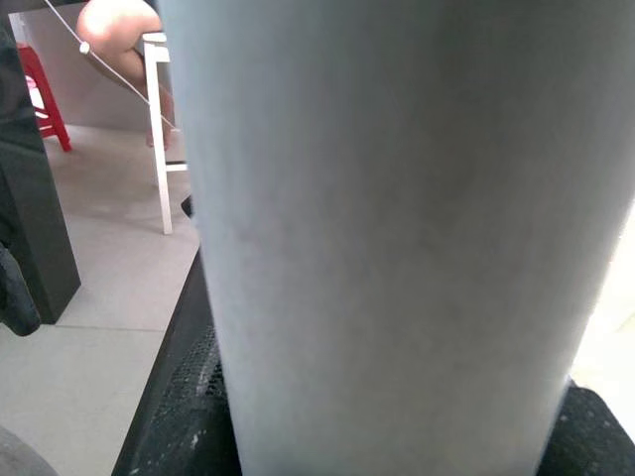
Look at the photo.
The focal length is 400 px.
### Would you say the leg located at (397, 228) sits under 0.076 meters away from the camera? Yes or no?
Yes

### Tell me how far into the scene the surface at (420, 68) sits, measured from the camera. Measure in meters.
0.041 meters

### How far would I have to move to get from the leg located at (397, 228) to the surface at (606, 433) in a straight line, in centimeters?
4.9 centimeters

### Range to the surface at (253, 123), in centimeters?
4.7 centimeters

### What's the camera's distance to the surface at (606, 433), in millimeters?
62 millimeters

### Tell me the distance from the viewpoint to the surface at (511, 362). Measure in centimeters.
5.5 centimeters

